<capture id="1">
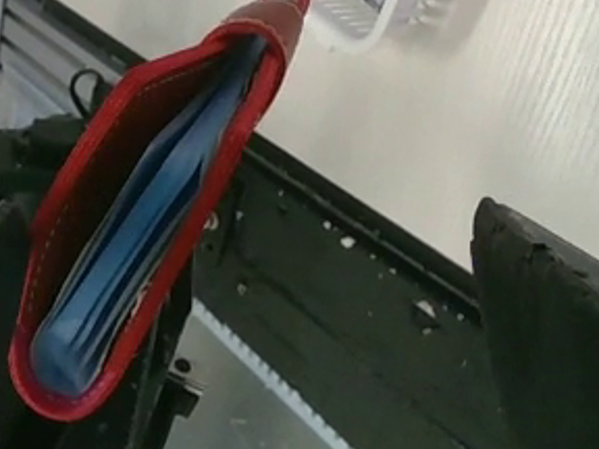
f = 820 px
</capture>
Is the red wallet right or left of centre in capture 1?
left
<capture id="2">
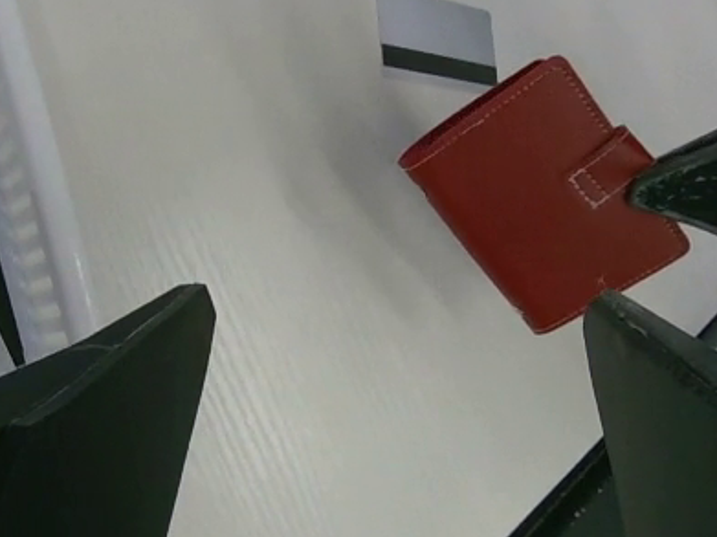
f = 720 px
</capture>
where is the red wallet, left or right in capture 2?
right
